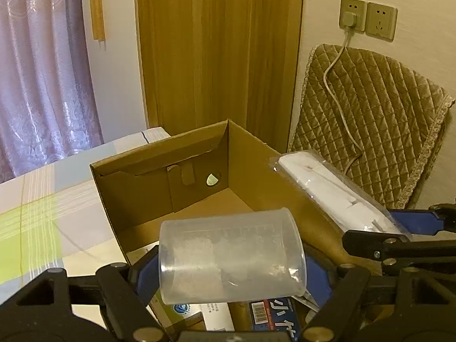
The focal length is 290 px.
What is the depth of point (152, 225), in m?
0.42
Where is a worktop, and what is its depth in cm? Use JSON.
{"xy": [25, 221], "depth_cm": 41.2}
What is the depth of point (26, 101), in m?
1.08
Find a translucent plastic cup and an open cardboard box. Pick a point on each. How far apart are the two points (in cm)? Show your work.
Translucent plastic cup: pixel (232, 258), depth ≈ 12.9 cm
Open cardboard box: pixel (162, 166), depth ≈ 38.9 cm
Gap in the image plane ≈ 11.2 cm
Depth gap = 38.9 − 12.9 = 26.0 cm
Straight-line distance = √(gap in the image plane² + depth gap²) = √(11.2² + 26.0²) = 28.3 cm
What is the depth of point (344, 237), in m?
0.19
